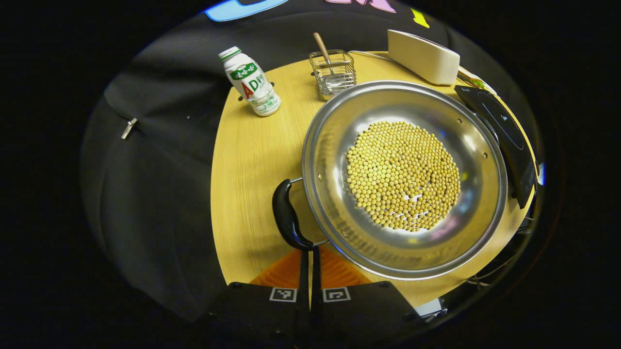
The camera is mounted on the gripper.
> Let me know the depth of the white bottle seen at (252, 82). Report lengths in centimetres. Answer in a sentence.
Its depth is about 21.8 centimeters.
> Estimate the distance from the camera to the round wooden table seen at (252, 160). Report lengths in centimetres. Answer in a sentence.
It's 28.3 centimeters away.
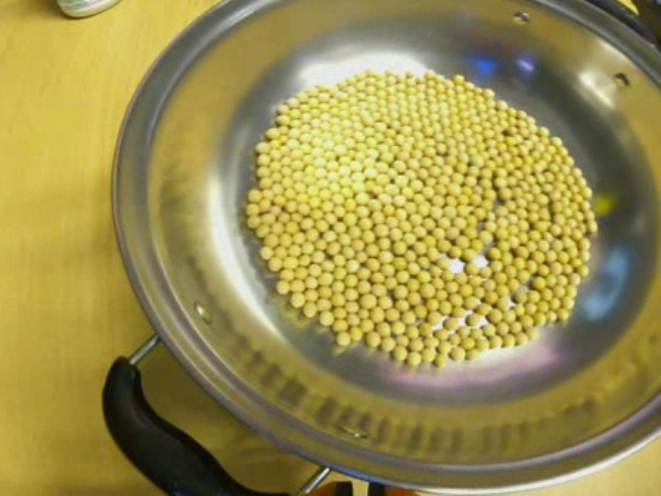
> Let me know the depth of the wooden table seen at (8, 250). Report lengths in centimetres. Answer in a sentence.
Its depth is about 24.5 centimeters.
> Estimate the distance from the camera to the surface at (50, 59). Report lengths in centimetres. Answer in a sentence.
It's 31.3 centimeters away.
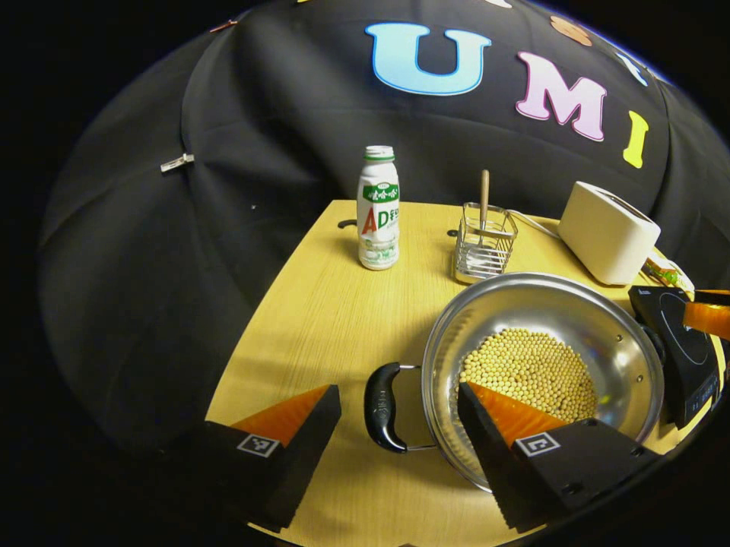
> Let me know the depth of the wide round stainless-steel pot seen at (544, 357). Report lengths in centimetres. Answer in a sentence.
Its depth is about 21.2 centimeters.
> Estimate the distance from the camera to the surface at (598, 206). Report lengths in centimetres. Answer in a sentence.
It's 29.7 centimeters away.
